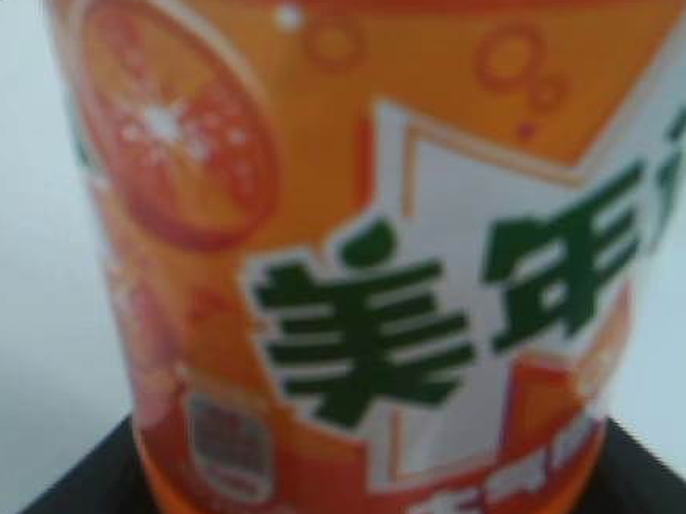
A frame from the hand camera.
> I need the actual distance from the surface at (636, 450) to the surface at (5, 115), not the on-screen one. Give it in cm. A rough figure will do.
33 centimeters
> Could you work out the distance between the surface at (147, 477) and the surface at (24, 223) in cm? A rough figure will do.
22 centimeters
> Camera distance of the surface at (21, 445) in cm? A rough figure will do.
21 centimeters
> What is the distance between the camera and the surface at (636, 450) in cm? A rough figure will do.
10 centimeters
> How much more depth does the surface at (5, 115) have than the surface at (147, 477) in cm? A rough figure will do.
25 centimeters
> Tell me how far into the scene the surface at (24, 223) sits, measured from the camera. Give it in cm. A rough figure will do.
29 centimeters
